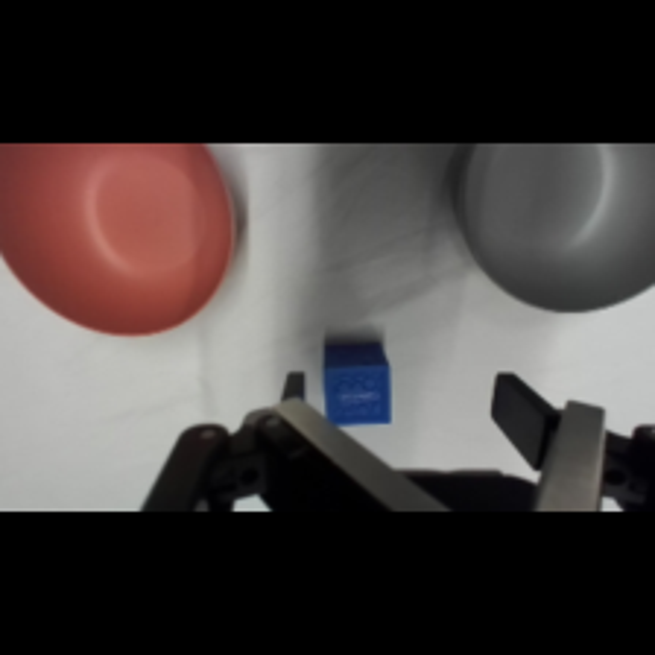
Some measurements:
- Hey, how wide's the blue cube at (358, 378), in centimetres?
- 5.5 centimetres
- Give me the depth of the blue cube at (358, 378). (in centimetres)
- 29.8 centimetres
